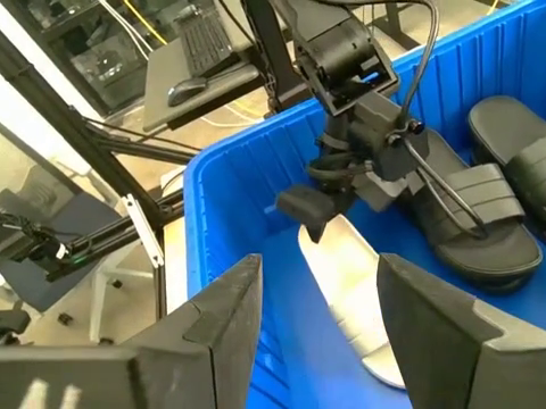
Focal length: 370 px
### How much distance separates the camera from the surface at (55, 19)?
about 129.5 inches

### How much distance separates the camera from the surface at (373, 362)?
about 16.8 inches

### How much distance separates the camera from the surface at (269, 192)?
about 23.2 inches

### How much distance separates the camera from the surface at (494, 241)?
about 16.4 inches

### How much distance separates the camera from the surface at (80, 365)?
about 1.4 inches

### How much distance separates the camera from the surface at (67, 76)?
about 136.1 inches

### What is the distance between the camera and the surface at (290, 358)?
about 19.4 inches

